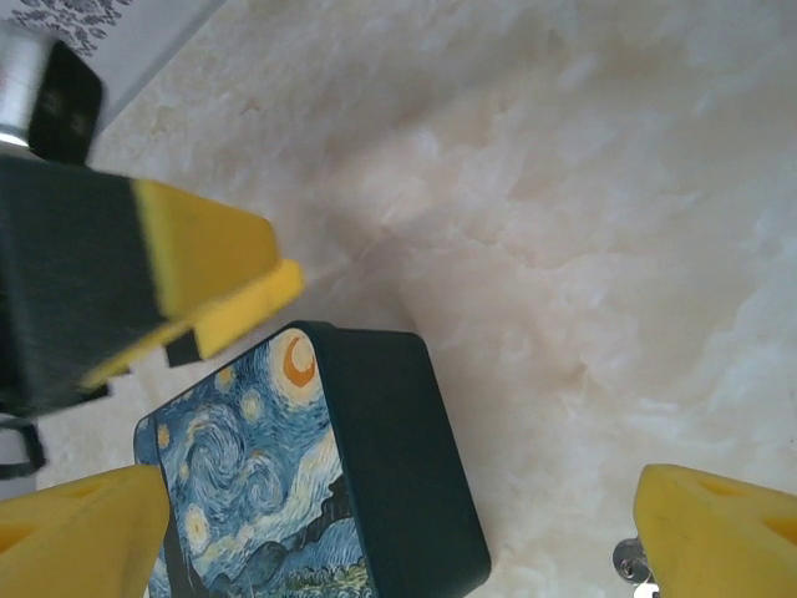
1. Measure how far the swirl-painted box near (x=308, y=460) is from the gripper's fingertips.
A. 10.8 cm
B. 15.8 cm
C. 23.2 cm
A
